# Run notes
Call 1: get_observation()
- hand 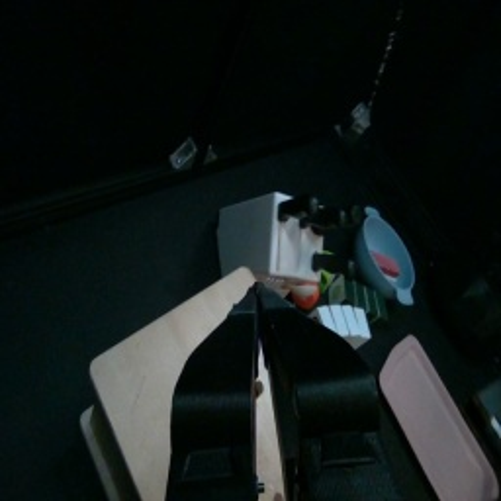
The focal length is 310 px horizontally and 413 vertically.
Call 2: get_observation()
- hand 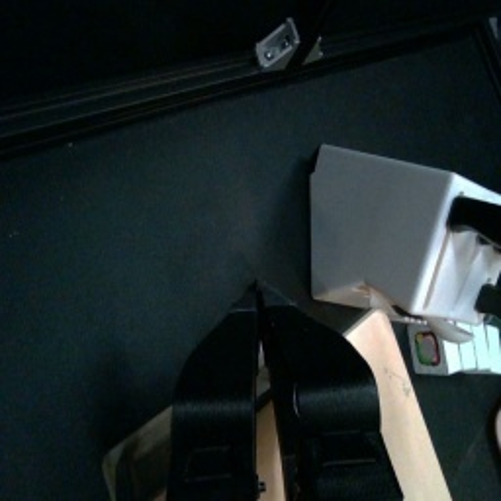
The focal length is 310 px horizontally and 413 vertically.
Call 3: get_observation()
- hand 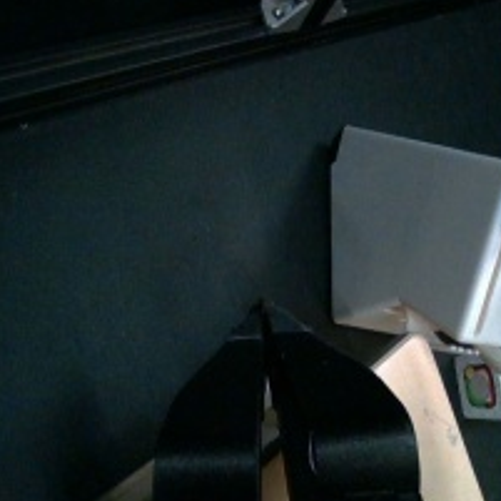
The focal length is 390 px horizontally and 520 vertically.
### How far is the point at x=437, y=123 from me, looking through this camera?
Its depth is about 12.8 inches.

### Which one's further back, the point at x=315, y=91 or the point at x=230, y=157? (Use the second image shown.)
The more distant is the point at x=315, y=91.

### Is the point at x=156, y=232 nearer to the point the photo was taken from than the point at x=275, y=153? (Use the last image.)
yes

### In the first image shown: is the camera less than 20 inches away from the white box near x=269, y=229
yes

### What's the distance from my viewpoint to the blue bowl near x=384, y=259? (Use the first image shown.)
Close to 21.7 inches.

